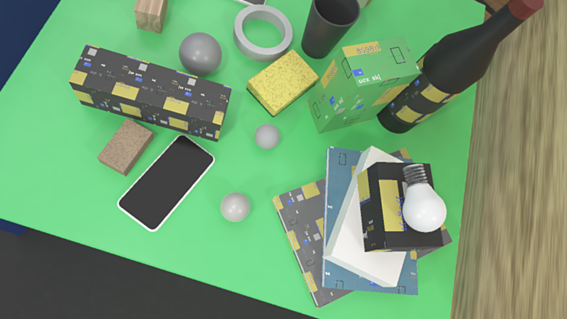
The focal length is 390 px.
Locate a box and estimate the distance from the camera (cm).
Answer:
(125, 147), 54.7 cm

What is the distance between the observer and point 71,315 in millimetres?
1177

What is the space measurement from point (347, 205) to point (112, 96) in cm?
35.9

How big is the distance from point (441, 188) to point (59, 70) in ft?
2.111

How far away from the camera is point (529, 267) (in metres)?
0.598

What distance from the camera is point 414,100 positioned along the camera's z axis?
592 mm

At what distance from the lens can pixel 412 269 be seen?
58.1cm

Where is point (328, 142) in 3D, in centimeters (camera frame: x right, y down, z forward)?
(7.6, -2.8, 65.1)

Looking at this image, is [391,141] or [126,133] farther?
[391,141]

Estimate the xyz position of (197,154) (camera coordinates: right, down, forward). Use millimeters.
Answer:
(-130, -7, 584)

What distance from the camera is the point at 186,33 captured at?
654mm

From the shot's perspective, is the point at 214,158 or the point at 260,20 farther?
the point at 260,20

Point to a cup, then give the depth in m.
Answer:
(324, 31), 0.613 m

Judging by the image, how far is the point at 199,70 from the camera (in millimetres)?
595

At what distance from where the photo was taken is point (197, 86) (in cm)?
55.1

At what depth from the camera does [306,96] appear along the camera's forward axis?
0.669 metres

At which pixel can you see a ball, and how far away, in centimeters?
[200,53], 57.8 centimeters

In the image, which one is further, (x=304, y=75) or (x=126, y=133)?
(x=304, y=75)

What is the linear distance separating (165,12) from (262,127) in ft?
0.864

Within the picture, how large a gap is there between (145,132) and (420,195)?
38.3cm
